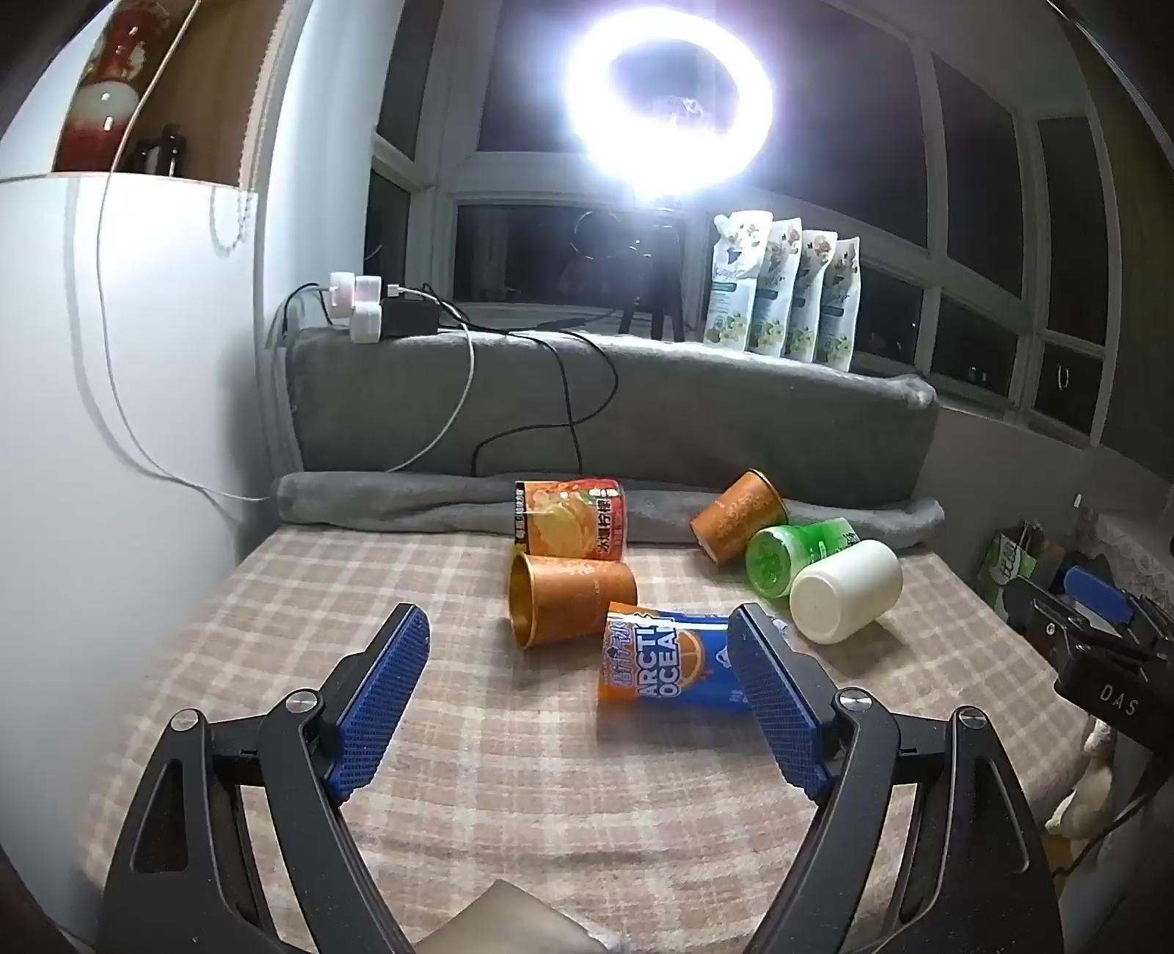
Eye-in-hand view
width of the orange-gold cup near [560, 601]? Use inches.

2.2 in.

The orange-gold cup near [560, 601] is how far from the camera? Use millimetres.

300 mm.

